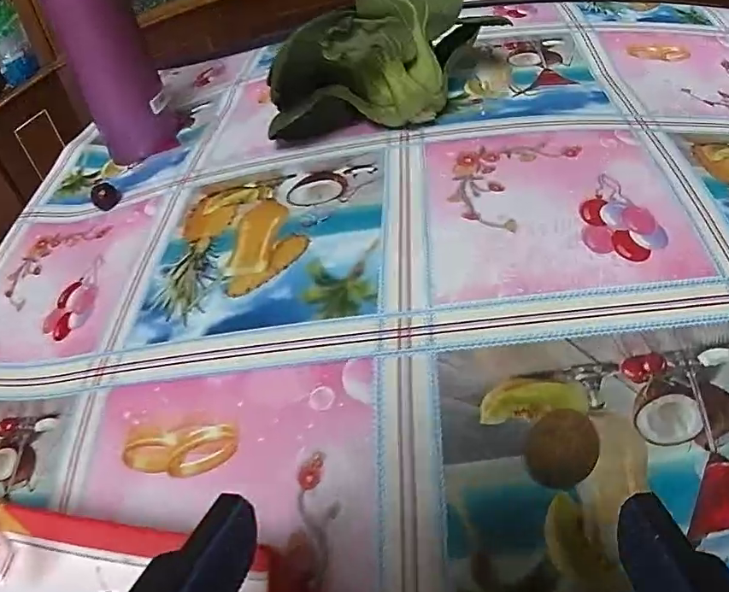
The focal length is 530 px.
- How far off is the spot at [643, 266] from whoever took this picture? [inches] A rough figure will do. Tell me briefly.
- Around 8 inches.
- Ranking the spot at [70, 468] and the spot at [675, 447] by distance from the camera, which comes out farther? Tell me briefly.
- The farther one is the spot at [70, 468].
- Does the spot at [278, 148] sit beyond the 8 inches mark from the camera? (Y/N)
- Y
